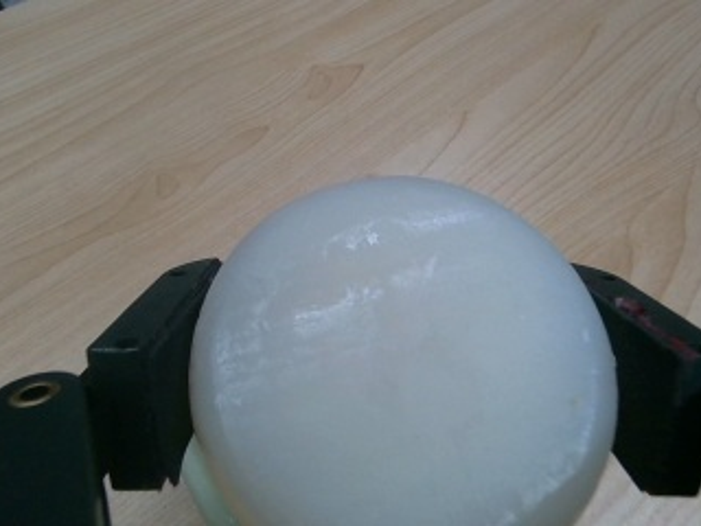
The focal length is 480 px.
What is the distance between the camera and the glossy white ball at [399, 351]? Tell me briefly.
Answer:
From the lens, the glossy white ball at [399, 351] is about 0.067 m away.
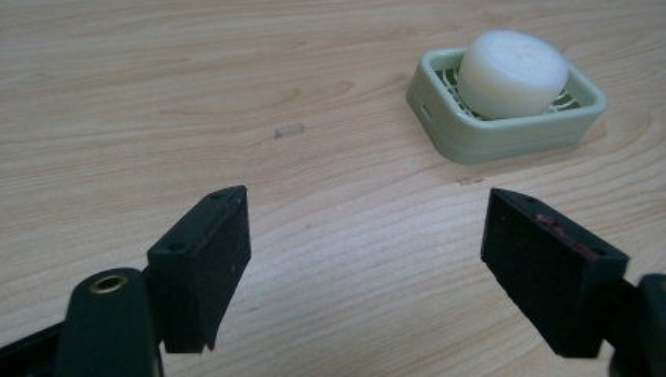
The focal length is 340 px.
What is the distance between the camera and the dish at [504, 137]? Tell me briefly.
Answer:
From the lens, the dish at [504, 137] is about 0.218 m away.
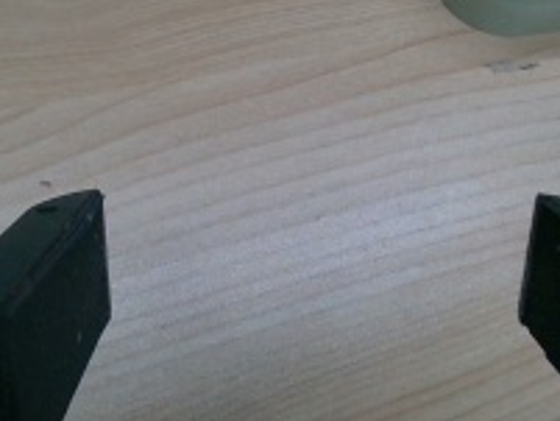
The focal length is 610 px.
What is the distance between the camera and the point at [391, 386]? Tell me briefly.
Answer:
From the lens, the point at [391, 386] is about 0.142 m away.
